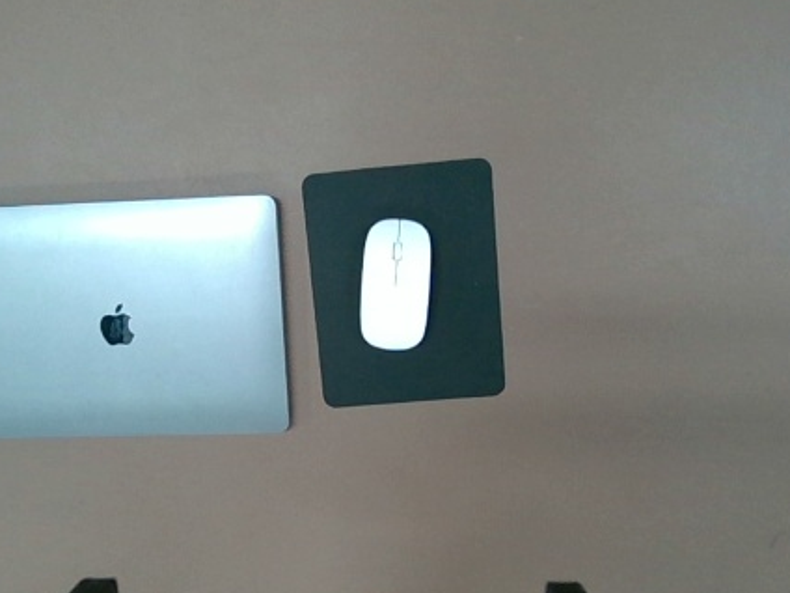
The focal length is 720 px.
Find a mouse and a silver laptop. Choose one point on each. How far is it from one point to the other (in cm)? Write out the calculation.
Mouse: pixel (397, 252), depth ≈ 62.2 cm
Silver laptop: pixel (120, 317), depth ≈ 64.5 cm
Gap across the image ≈ 25.4 cm
Depth gap = 64.5 - 62.2 = 2.3 cm
Total distance = √(gap across the image² + depth gap²) = √(25.4² + 2.3²) = 25.5 cm
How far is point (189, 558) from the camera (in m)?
0.689
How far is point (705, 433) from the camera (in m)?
0.650
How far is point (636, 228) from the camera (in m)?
0.621
